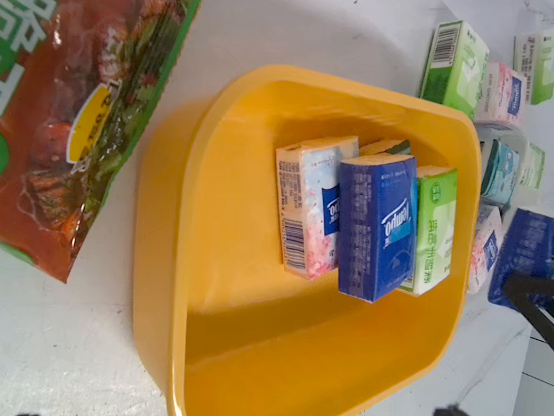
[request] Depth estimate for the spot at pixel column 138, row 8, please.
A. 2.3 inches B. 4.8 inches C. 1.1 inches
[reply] B
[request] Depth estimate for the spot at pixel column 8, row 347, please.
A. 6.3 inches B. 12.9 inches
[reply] A
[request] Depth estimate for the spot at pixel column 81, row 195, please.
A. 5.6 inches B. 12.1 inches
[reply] A
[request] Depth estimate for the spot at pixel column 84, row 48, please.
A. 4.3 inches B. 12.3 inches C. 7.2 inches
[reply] A
